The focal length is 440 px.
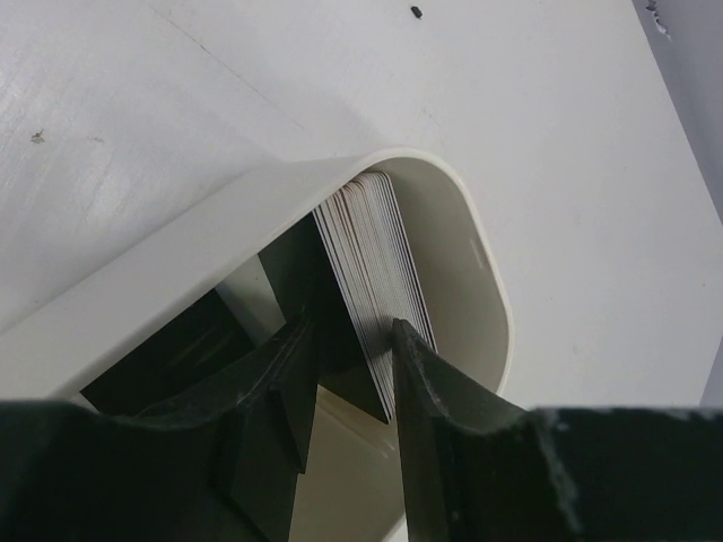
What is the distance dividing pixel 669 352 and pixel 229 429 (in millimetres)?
554

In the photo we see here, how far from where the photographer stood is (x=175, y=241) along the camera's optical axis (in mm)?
128

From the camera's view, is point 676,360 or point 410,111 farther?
point 676,360

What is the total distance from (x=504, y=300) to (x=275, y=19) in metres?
0.136

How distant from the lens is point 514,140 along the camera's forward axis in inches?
10.46

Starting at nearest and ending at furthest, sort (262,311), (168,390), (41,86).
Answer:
1. (41,86)
2. (168,390)
3. (262,311)

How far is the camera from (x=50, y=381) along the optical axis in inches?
3.26

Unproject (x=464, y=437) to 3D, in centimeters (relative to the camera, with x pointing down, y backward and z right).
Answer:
(1.5, -4.2, 0.9)

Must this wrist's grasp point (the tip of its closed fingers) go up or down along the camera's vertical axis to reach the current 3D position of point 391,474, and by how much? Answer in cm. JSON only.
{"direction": "down", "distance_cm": 5.1}

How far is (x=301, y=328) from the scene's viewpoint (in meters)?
0.127

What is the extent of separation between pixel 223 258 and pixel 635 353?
44.9 cm

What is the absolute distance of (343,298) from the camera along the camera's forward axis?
135 millimetres

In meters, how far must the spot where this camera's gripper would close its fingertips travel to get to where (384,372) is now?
0.020

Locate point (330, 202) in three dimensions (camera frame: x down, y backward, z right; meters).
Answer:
(-0.021, -0.125, -0.010)

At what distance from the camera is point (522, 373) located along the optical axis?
0.309 m

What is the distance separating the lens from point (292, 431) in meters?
0.097

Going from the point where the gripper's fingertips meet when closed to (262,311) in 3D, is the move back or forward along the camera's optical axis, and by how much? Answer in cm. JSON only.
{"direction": "forward", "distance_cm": 3.2}

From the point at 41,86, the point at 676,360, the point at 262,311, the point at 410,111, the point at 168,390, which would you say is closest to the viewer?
the point at 41,86

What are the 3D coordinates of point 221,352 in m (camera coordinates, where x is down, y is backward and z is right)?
(0.030, -0.170, -0.056)

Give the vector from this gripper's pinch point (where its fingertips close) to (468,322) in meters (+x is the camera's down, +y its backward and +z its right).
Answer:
(0.001, -0.013, 0.042)

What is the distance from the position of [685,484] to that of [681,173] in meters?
0.505

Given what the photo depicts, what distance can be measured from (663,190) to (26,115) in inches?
18.56

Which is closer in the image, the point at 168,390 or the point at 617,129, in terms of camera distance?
the point at 168,390

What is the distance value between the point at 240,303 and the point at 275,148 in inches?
2.48

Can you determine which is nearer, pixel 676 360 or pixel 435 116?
pixel 435 116

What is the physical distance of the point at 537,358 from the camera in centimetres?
31.8

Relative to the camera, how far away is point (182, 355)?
0.530 ft
